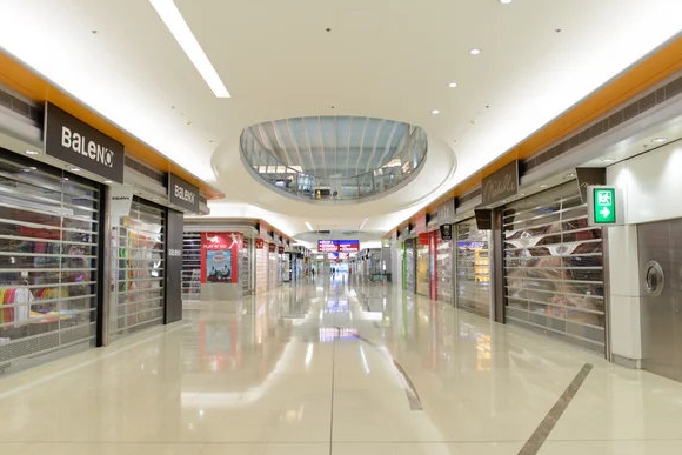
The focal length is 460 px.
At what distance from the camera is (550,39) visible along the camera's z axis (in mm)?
5189

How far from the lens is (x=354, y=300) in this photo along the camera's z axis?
18.2 meters

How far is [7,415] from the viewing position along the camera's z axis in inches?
169

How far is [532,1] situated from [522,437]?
13.0 ft

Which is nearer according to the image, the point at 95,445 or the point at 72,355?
the point at 95,445

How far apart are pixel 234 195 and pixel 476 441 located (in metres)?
13.4

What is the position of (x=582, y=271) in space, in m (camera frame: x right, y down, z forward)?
(4.14, 0.75, 7.87)

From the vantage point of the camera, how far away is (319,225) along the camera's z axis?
27851 mm

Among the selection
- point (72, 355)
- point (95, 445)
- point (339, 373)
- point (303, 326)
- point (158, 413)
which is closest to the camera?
point (95, 445)

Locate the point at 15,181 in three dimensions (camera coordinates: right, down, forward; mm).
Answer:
(-4563, -643, 6394)

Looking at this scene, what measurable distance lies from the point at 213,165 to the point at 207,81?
4975 millimetres

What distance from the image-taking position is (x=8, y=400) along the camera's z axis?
4.81 m

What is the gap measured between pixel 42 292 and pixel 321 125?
12.8 metres

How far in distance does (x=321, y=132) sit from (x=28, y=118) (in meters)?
14.0

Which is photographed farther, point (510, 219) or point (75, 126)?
point (510, 219)

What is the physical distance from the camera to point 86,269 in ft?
26.0

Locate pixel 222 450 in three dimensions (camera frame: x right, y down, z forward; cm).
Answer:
(-89, 168, 342)

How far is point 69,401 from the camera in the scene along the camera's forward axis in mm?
4743

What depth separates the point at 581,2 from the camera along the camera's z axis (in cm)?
447

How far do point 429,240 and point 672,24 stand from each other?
1449 cm

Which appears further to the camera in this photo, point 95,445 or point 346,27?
point 346,27

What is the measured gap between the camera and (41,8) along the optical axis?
178 inches

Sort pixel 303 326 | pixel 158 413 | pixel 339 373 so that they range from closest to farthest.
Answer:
pixel 158 413 < pixel 339 373 < pixel 303 326
